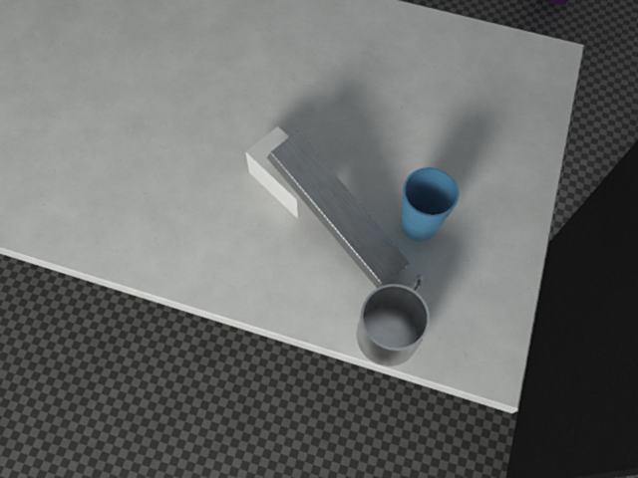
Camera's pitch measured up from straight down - 24 degrees
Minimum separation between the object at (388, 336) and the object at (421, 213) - 7 cm
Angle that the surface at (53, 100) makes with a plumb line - 90 degrees
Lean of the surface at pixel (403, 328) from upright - 90 degrees
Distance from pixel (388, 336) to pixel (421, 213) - 17 cm
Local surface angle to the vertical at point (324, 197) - 69 degrees
